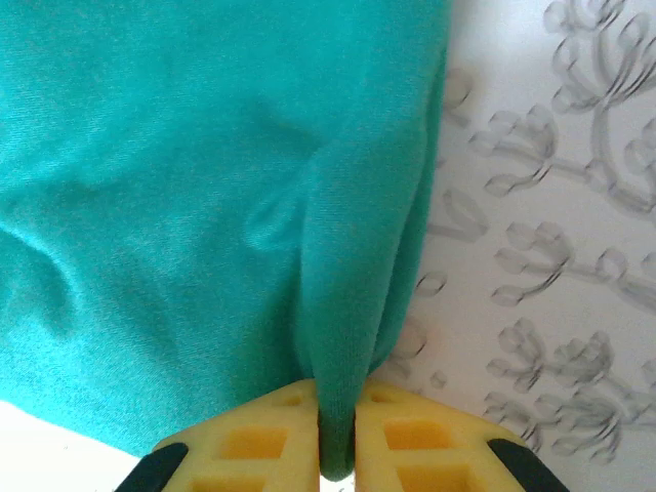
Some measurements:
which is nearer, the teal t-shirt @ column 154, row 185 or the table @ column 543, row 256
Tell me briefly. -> The table is closer.
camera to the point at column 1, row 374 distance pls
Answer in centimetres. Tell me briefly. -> Depth: 11.9 cm.
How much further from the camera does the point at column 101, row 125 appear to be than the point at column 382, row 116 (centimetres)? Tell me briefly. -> That's about 2.5 cm.
